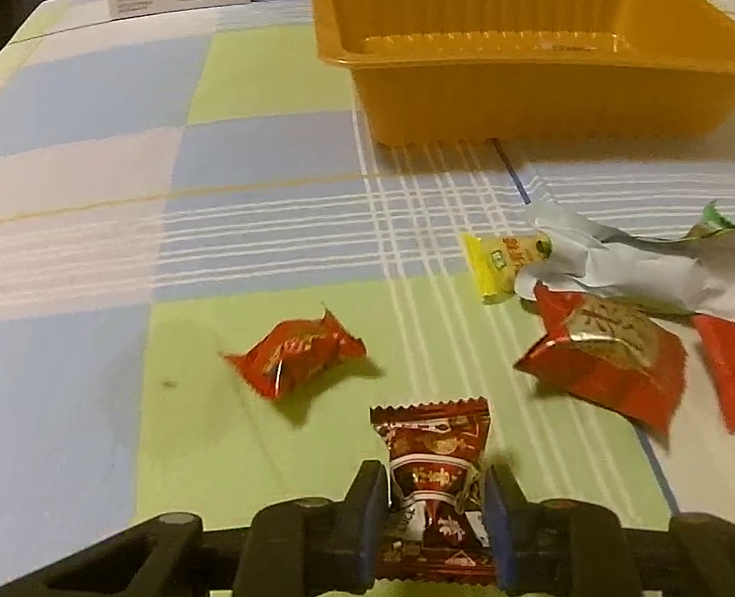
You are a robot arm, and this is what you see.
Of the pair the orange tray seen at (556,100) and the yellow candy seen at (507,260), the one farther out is the orange tray.
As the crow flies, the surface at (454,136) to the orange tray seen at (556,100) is 2.3 in.
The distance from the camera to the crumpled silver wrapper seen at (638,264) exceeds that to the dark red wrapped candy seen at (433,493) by 3.3 in.
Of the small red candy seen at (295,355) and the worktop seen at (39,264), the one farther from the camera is the worktop.
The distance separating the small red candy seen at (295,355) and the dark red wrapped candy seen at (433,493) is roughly 3.1 in.
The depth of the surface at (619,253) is 9.1 in.
